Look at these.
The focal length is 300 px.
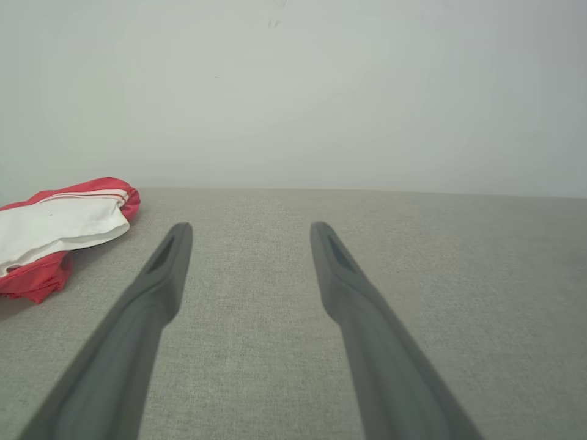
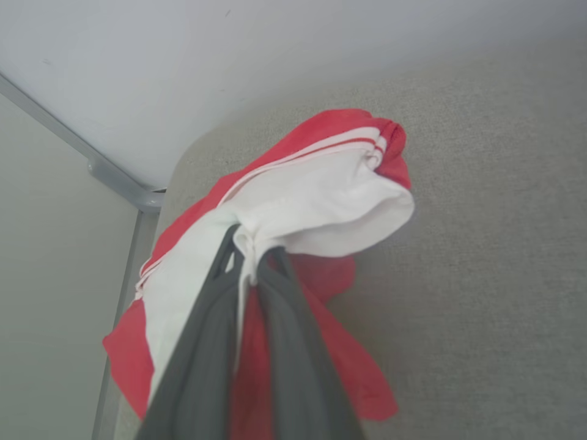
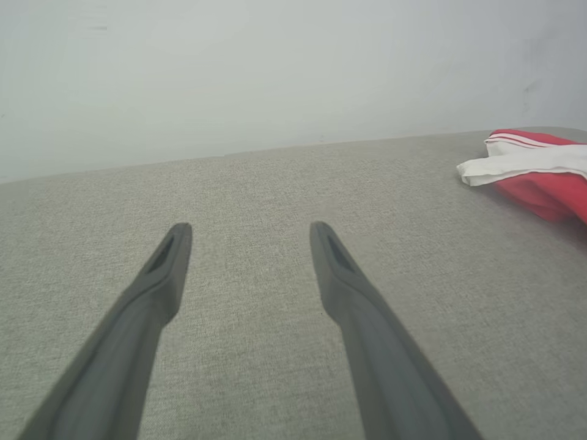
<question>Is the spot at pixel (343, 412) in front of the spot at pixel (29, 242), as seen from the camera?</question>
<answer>Yes</answer>
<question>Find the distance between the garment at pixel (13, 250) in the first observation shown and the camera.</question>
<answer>Looking through the camera, the garment at pixel (13, 250) in the first observation shown is about 241 millimeters away.</answer>
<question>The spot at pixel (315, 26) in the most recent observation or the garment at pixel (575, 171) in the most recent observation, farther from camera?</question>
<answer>Of the spot at pixel (315, 26) in the most recent observation and the garment at pixel (575, 171) in the most recent observation, the one sitting further away is the spot at pixel (315, 26) in the most recent observation.</answer>
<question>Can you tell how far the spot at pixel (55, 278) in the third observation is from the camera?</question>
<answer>From the lens, the spot at pixel (55, 278) in the third observation is about 215 millimeters away.</answer>
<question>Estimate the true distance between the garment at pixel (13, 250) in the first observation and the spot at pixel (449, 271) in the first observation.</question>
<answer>From the garment at pixel (13, 250) in the first observation to the spot at pixel (449, 271) in the first observation it is 416 millimeters.</answer>
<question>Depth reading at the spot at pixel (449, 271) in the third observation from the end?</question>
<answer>From where the picture was taken, the spot at pixel (449, 271) in the third observation from the end is about 318 millimeters away.</answer>
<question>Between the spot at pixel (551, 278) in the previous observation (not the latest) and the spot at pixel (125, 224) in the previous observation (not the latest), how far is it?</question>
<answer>Between the spot at pixel (125, 224) in the previous observation (not the latest) and the spot at pixel (551, 278) in the previous observation (not the latest), the distance is 716 millimeters.</answer>
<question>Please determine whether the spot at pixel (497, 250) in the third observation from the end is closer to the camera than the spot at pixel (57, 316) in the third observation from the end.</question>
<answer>No</answer>
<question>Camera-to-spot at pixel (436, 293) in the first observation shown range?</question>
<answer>The spot at pixel (436, 293) in the first observation shown lies at roughly 291 millimeters from the camera.</answer>
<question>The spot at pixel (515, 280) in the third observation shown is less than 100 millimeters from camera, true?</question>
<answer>No</answer>
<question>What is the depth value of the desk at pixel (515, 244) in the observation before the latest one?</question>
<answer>The picture puts the desk at pixel (515, 244) in the observation before the latest one at a depth of 195 millimeters.</answer>
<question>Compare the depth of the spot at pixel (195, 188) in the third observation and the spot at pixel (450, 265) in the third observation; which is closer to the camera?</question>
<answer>Looking at the spot at pixel (195, 188) in the third observation and the spot at pixel (450, 265) in the third observation, the camera sits closer to the spot at pixel (450, 265) in the third observation.</answer>
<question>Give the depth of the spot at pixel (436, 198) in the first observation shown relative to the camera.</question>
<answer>The depth of the spot at pixel (436, 198) in the first observation shown is 483 millimeters.</answer>
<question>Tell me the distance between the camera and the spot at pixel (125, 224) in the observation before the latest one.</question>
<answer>In camera coordinates, the spot at pixel (125, 224) in the observation before the latest one has a depth of 658 millimeters.</answer>
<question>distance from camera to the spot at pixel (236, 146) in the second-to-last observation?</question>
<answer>The picture puts the spot at pixel (236, 146) in the second-to-last observation at a depth of 338 millimeters.</answer>
